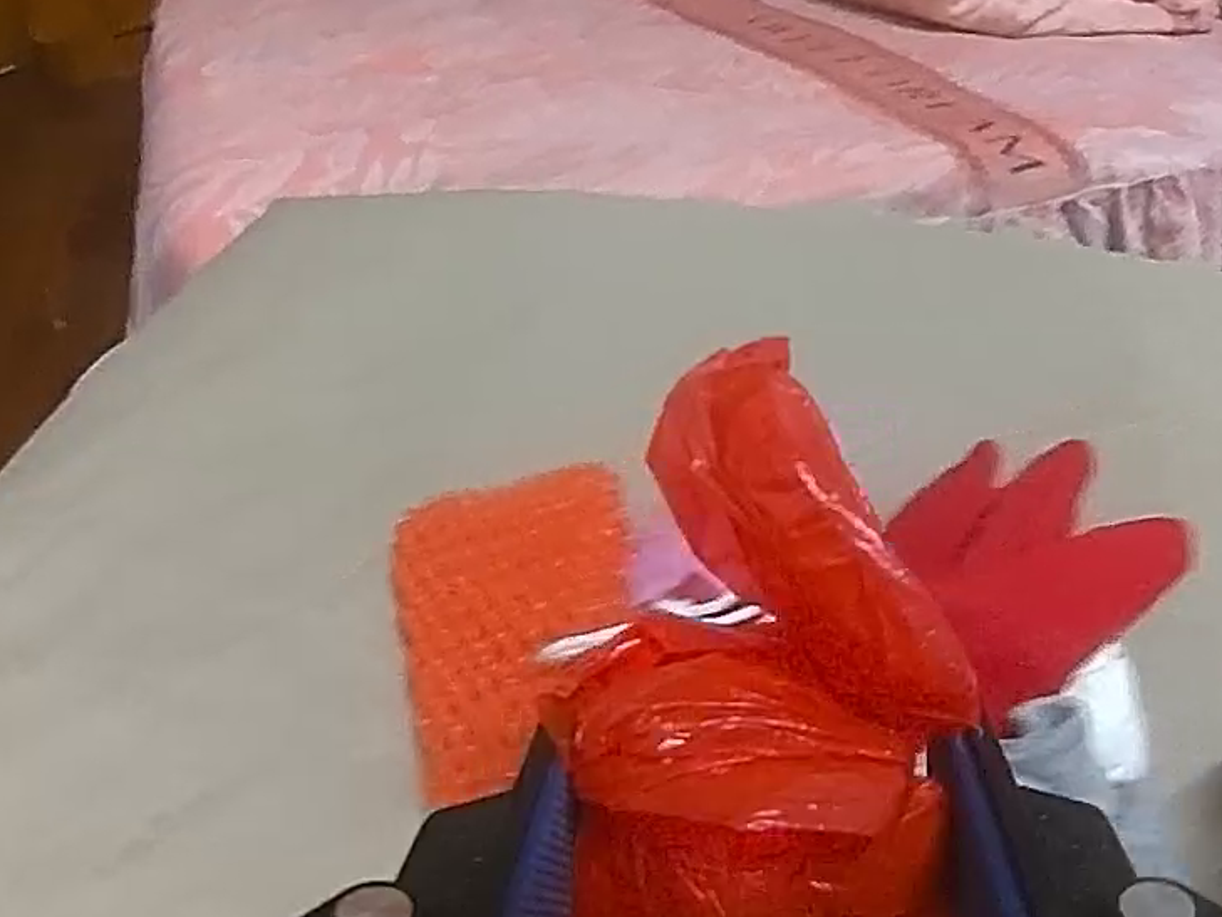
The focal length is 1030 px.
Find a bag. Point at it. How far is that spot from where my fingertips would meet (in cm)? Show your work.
Where the fingertips would meet: at (758, 718), depth ≈ 13.1 cm
Bag: at (765, 916), depth ≈ 9.6 cm
Forward = object depth - fingertip depth = 9.6 - 13.1 = -3.5 cm
Right of the fingertips ≈ 0.1 cm
Down from the fingertips ≈ 1.2 cm
Straight-line distance = √(forward² + right² + down²) = √((-3.5)² + 0.1² + 1.2²) = 3.7 cm
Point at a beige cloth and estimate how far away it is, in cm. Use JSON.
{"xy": [123, 718], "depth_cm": 22.1}
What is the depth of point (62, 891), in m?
0.179
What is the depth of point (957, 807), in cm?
9.8
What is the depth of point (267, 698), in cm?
23.4
